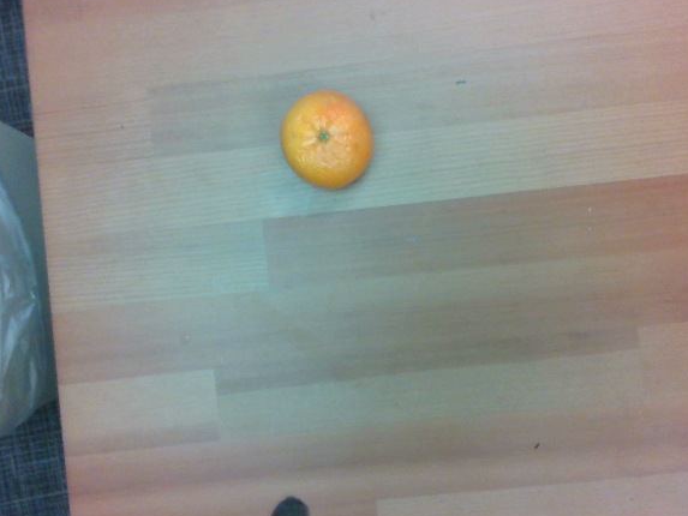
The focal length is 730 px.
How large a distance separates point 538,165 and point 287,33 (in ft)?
0.525

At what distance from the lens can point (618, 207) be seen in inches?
16.19

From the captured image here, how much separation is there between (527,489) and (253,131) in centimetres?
25.0

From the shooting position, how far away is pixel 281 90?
0.412 meters

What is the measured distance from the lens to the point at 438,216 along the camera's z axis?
16.20 inches

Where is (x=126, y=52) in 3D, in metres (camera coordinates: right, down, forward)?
(-0.123, -0.116, 0.412)

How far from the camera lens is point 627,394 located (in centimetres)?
40.7

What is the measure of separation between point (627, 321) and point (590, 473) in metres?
0.086

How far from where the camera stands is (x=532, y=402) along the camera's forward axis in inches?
16.00

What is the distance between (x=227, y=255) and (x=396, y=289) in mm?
98

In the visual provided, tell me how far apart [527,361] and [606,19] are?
0.650 feet

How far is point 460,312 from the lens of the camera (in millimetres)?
409

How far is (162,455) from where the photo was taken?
0.404 meters

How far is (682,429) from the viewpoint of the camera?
40.6cm

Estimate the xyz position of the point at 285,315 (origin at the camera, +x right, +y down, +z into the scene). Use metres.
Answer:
(-0.033, 0.032, 0.408)

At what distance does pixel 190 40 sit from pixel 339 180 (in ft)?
0.390

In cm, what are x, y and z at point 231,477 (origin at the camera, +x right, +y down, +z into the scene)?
(-6.2, 12.1, 40.3)

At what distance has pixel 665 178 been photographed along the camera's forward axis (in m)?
0.412
